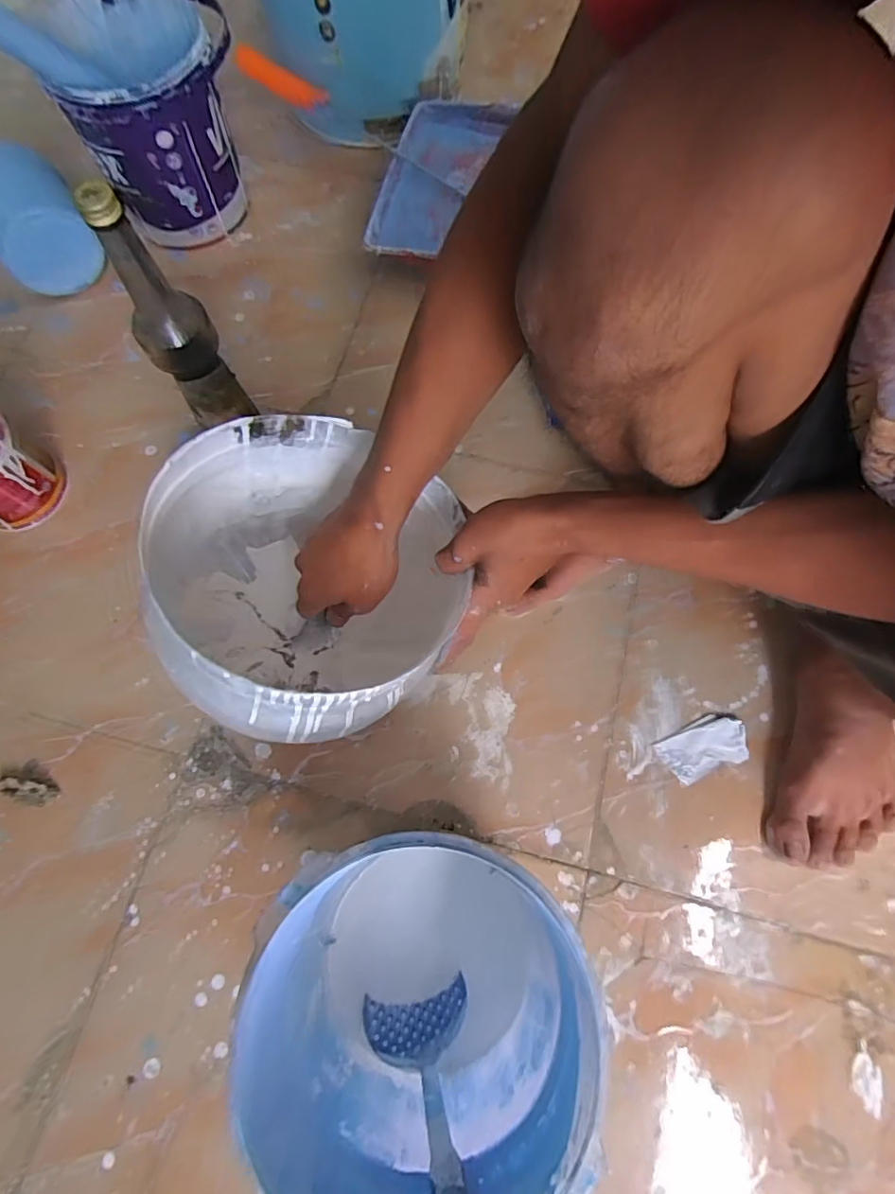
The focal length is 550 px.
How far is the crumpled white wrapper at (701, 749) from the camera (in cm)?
54.4
